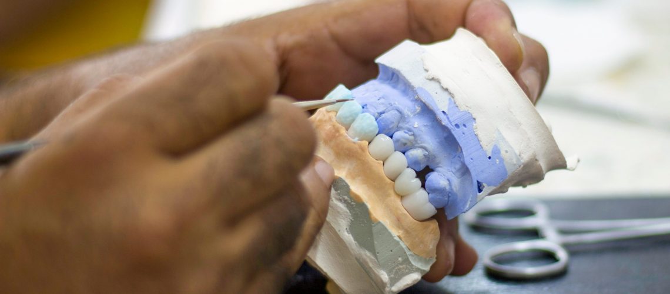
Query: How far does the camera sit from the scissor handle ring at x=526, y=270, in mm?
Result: 344 mm
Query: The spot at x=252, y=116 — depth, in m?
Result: 0.232 m
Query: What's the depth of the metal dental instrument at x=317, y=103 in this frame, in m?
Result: 0.274 m
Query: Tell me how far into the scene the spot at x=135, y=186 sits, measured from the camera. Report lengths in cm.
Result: 21.4 cm
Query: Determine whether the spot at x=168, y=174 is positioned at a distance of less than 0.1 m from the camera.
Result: no
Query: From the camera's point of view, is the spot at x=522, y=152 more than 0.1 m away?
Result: yes
